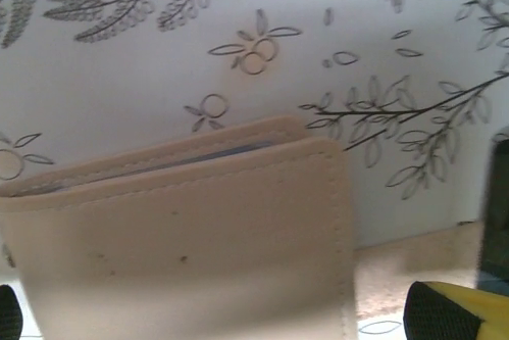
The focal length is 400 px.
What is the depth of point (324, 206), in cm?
8.7
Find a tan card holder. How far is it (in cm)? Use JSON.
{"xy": [170, 257], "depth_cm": 8.7}
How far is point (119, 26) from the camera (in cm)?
8.5
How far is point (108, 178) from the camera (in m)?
0.10
